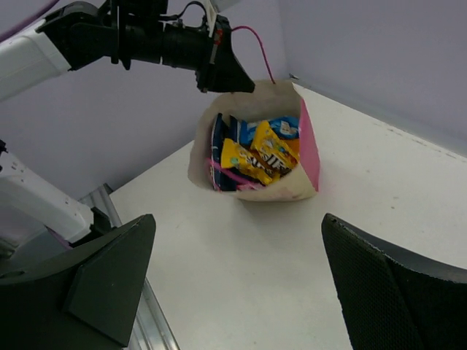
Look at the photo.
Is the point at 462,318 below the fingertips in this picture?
yes
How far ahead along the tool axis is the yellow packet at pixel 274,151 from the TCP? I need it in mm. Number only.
327
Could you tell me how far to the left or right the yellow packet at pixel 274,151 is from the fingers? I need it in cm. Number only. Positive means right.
+7.1
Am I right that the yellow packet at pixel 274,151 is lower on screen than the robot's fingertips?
no
